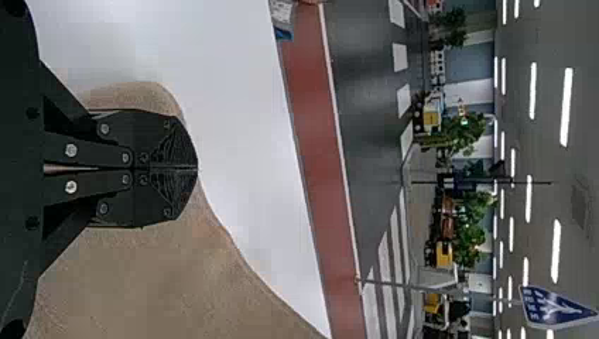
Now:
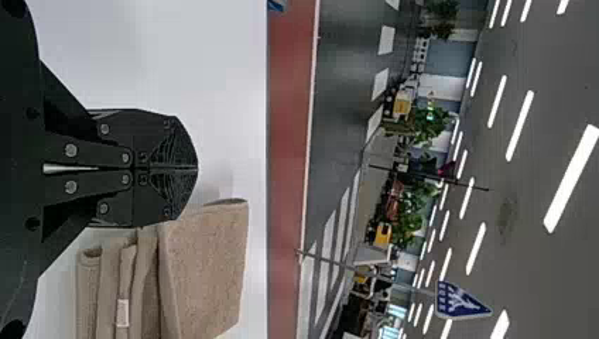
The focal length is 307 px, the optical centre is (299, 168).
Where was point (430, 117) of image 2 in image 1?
[464, 122]
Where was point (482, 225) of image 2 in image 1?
[555, 223]
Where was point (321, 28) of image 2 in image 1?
[332, 53]
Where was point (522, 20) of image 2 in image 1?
[536, 5]
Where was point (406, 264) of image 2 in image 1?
[478, 287]
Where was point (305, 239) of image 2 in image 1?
[361, 268]
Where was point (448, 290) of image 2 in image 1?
[536, 295]
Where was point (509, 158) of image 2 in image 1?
[565, 143]
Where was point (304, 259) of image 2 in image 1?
[363, 287]
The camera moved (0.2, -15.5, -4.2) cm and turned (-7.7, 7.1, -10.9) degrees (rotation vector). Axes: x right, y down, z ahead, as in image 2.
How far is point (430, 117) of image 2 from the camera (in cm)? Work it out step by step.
Same point in image 1: (464, 122)
Lens distortion: small
Without the rotation = (464, 122) rotated by (7.7, -7.1, 10.9) degrees = (430, 111)
Disparity in y = 111 - 117 = -6 px, too small to triangulate
Depth by eye ~ 861.1 cm
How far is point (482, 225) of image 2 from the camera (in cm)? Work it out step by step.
Same point in image 1: (555, 223)
Lens distortion: small
Without the rotation = (555, 223) rotated by (7.7, -7.1, 10.9) degrees = (482, 217)
Disparity in y = 217 - 225 = -8 px, too small to triangulate
Depth by eye ~ 647.0 cm
